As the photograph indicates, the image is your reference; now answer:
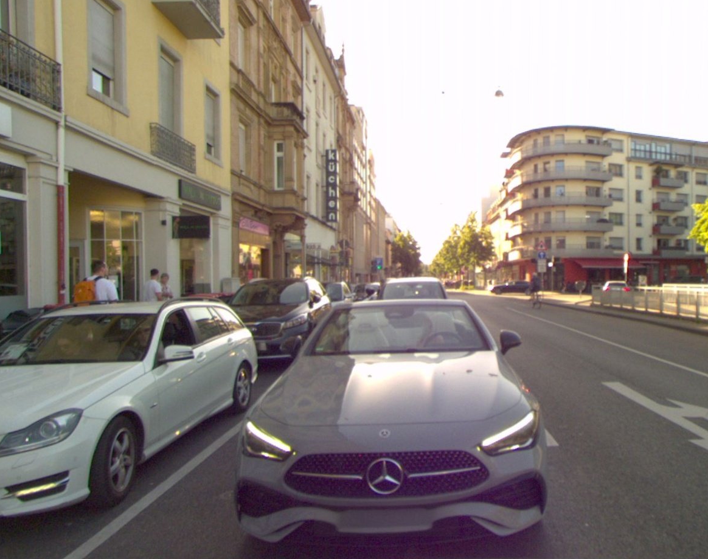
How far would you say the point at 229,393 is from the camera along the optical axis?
6509 mm

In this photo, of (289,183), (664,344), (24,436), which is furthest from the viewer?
(289,183)

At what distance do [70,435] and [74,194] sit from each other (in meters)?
11.9

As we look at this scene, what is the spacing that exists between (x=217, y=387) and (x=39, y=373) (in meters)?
1.63

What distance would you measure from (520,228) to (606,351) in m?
52.4

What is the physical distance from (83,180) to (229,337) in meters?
6.72

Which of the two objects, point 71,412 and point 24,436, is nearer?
point 24,436

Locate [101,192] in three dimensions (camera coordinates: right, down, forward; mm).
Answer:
(-5970, -2096, 14407)

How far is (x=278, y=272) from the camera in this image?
2634cm

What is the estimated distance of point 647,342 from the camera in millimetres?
13228

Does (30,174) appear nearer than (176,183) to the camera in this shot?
Yes

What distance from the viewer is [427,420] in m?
3.14

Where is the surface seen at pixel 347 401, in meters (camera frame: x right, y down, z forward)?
(-0.02, 0.77, 3.51)

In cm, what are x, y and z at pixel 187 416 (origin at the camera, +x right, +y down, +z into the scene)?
(-151, 129, 545)

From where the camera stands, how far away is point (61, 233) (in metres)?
11.1

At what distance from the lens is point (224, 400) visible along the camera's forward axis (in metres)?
6.41

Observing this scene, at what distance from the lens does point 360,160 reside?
59770 millimetres

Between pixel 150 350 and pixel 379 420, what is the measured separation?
113 inches

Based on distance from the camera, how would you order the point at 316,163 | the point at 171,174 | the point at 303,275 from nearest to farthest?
1. the point at 171,174
2. the point at 303,275
3. the point at 316,163

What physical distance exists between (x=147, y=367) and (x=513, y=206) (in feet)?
209

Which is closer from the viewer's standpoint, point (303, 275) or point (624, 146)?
point (303, 275)

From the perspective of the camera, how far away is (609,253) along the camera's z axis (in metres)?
57.9

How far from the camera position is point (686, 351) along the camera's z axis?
11524 mm
